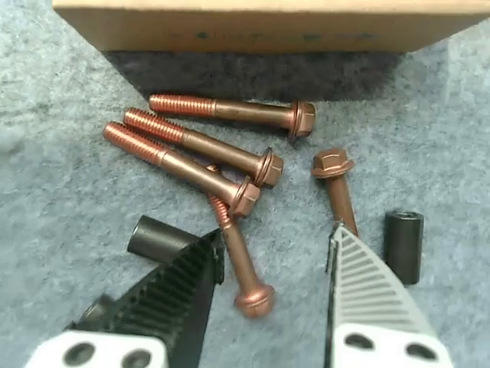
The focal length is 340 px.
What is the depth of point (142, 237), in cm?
15.1
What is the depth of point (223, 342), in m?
0.177
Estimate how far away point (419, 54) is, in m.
0.178
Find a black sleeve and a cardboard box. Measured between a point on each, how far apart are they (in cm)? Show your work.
Black sleeve: at (157, 238), depth ≈ 15.3 cm
Cardboard box: at (268, 23), depth ≈ 12.5 cm
Gap across the image ≈ 9.5 cm
Depth gap = 15.3 - 12.5 = 2.8 cm
Straight-line distance = √(gap across the image² + depth gap²) = √(9.5² + 2.8²) = 9.9 cm
